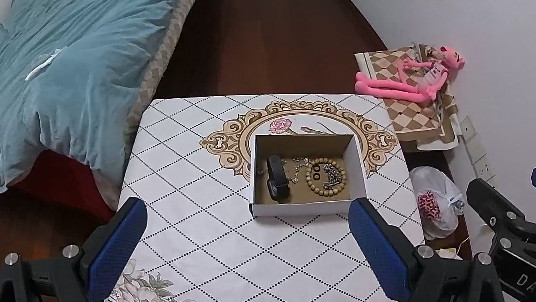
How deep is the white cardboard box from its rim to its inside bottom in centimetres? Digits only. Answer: 6.9
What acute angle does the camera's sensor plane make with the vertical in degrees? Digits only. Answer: 59
